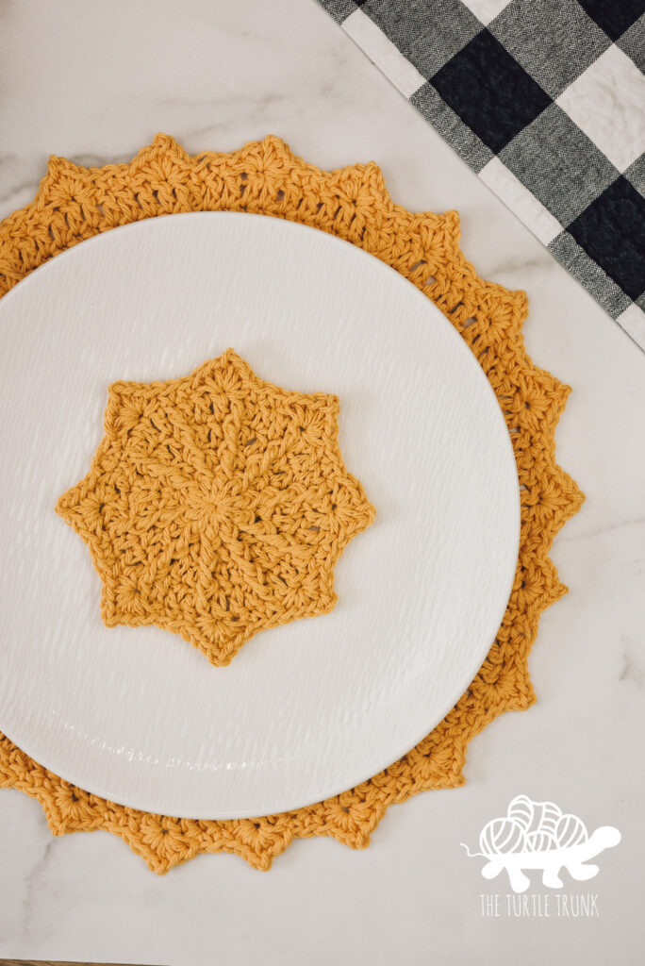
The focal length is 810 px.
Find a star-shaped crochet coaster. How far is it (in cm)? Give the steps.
Location: (215, 506)
Endpoints: (103, 584), (337, 424)
Size in the image = √((337 − 103)² + (584 − 424)²) = 283 px
Actual size ≈ 11.9 cm
Depth = focal length × actual size / size in the image = 810 × 11.9 / 283 = 34.1 cm
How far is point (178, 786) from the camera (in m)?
0.34
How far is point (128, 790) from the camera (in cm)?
33.7
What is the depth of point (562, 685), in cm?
37.8
